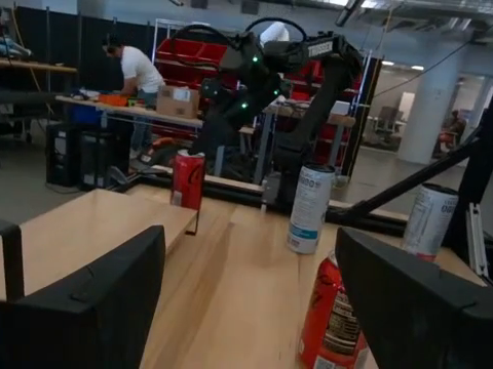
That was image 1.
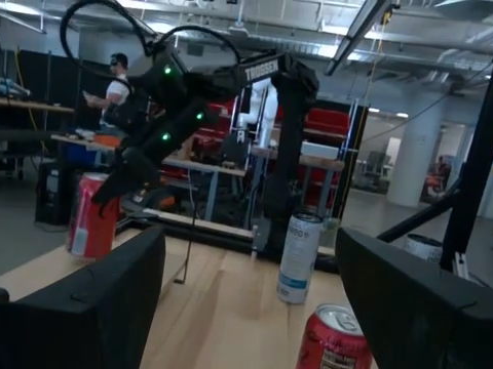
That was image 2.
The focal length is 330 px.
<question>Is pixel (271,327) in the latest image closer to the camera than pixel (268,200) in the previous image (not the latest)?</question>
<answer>yes</answer>
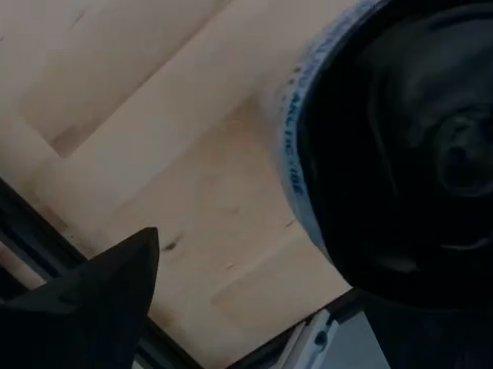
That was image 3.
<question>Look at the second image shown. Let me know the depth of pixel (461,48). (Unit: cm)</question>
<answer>415 cm</answer>
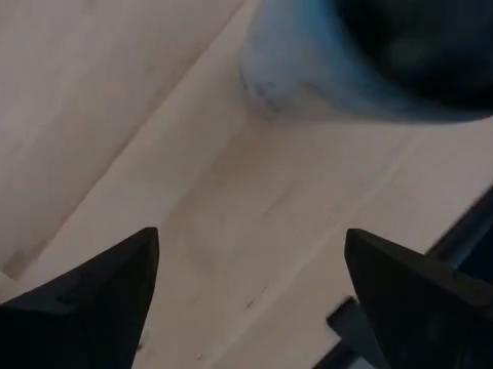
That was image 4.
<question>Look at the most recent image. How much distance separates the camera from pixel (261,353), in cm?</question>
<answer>24 cm</answer>
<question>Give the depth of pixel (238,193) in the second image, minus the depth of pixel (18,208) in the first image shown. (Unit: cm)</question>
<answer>90 cm</answer>
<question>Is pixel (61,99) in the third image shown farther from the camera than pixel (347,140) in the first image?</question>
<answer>no</answer>
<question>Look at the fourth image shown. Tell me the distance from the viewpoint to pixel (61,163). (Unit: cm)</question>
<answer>20 cm</answer>
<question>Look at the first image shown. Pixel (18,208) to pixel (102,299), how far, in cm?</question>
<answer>300 cm</answer>
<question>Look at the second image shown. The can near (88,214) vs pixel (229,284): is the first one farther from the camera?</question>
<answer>no</answer>
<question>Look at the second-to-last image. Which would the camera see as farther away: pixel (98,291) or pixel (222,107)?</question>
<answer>pixel (222,107)</answer>
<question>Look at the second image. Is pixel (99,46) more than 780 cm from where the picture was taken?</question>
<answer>no</answer>
